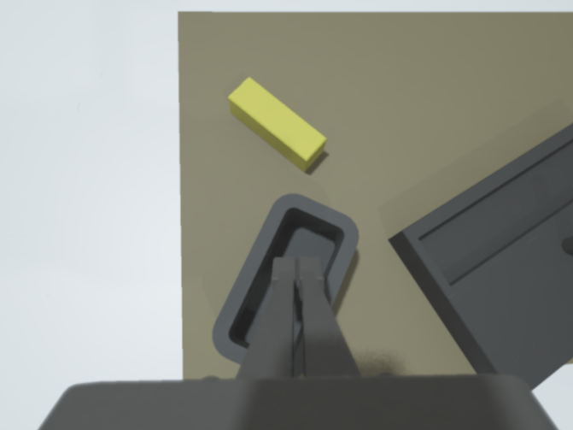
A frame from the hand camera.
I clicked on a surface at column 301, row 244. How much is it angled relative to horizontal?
Around 0°.
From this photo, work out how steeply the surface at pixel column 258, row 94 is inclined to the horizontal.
Around 0°.
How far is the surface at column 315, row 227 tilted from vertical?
Around 1°.
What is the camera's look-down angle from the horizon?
Around 74°.
